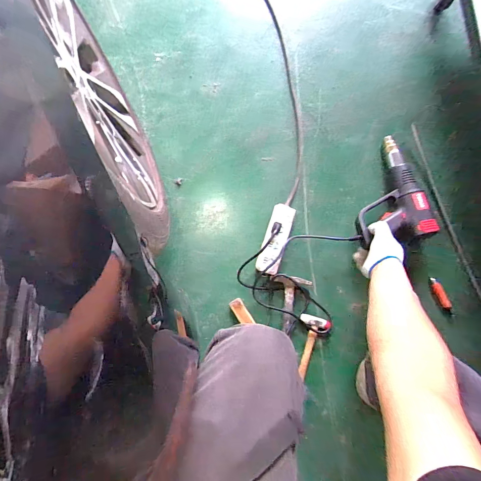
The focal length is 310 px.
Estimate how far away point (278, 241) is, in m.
0.746
